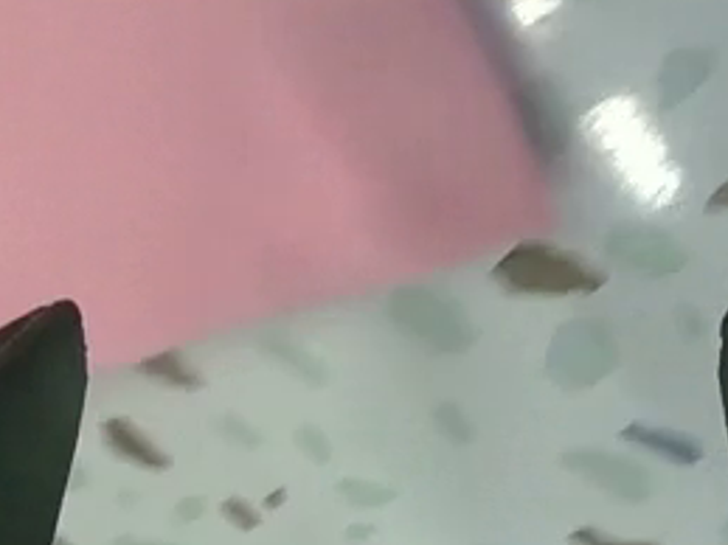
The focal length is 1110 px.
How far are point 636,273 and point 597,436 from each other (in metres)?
0.04

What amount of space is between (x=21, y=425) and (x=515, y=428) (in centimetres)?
13.2

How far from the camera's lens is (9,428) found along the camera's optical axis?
0.12 m

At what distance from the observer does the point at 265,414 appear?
25.9 centimetres

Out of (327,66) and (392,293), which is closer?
(327,66)

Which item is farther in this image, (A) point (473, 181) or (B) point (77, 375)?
(A) point (473, 181)

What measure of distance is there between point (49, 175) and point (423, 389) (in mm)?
93

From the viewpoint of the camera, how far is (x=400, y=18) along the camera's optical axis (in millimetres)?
194

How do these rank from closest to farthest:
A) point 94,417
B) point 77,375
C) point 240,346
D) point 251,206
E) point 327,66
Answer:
point 77,375
point 327,66
point 251,206
point 240,346
point 94,417

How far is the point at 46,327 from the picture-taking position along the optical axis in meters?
0.14

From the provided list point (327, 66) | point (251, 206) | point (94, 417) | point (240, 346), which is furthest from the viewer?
point (94, 417)

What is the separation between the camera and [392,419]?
0.25 meters

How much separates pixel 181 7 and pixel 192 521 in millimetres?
139

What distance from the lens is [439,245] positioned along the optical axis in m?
0.22

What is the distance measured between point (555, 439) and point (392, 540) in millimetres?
55

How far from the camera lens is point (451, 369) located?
0.768 ft

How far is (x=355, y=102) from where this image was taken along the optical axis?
0.21 m

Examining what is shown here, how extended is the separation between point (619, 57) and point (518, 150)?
0.03m

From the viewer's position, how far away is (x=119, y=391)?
10.62 inches

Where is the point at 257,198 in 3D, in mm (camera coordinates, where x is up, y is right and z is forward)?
(15, -22, 226)

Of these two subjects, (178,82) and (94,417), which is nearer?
(178,82)

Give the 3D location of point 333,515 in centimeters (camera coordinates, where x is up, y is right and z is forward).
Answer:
(-5.8, -0.7, 27.0)

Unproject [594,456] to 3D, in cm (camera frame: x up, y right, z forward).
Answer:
(-3.9, 4.9, 23.5)
